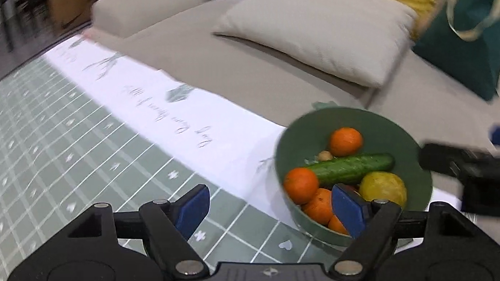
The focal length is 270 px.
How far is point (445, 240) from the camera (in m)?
0.06
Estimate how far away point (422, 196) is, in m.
0.28
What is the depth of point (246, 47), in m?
0.64
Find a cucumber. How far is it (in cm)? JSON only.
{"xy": [350, 169], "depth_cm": 33.8}
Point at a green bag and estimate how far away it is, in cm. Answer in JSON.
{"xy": [464, 40], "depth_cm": 47.6}
